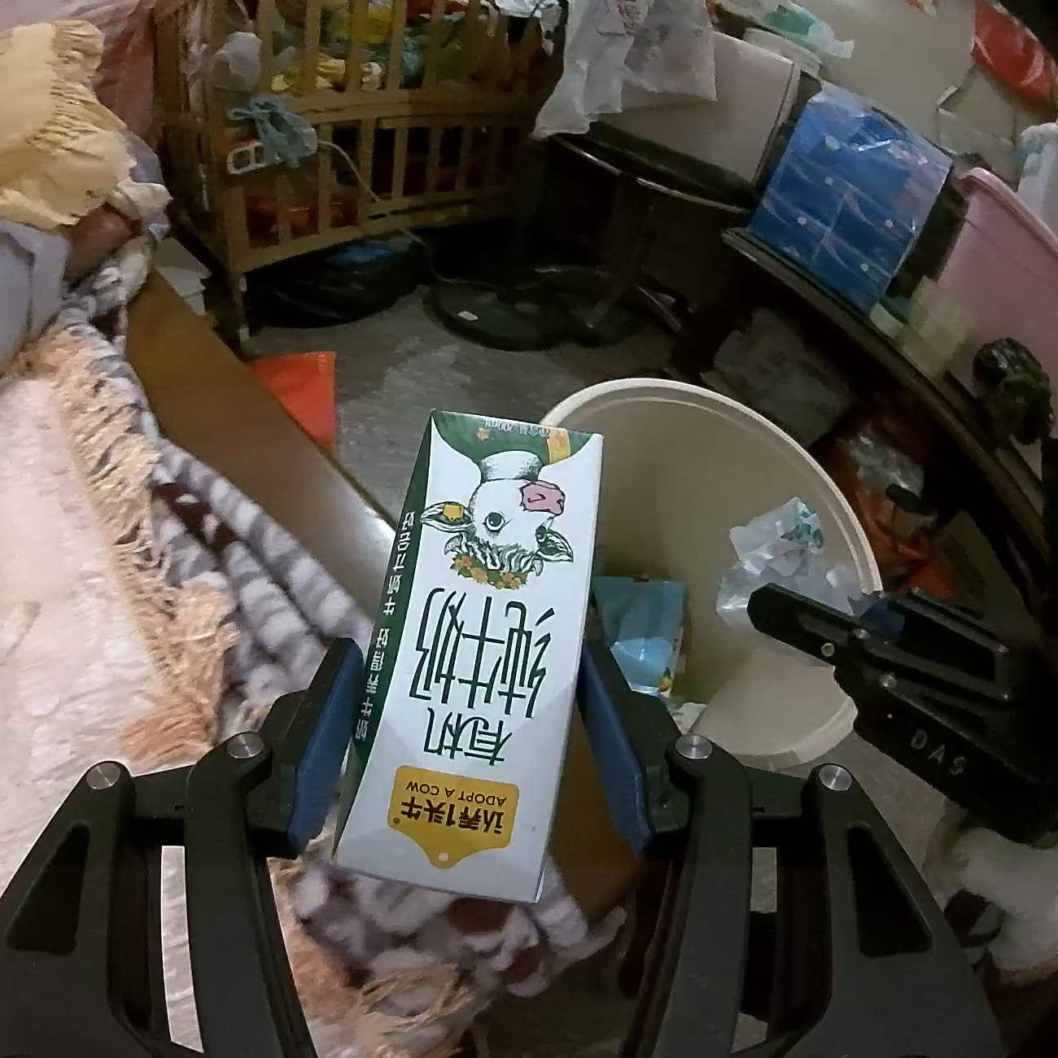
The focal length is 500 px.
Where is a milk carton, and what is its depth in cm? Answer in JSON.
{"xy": [476, 652], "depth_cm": 10.7}
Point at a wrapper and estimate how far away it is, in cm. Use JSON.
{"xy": [777, 554], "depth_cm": 16.6}
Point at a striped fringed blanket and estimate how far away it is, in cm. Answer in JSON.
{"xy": [281, 587], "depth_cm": 19.1}
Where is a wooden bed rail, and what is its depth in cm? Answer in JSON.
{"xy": [248, 424], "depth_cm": 26.2}
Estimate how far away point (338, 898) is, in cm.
13.6
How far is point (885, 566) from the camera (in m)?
0.69
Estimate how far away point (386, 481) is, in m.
0.83
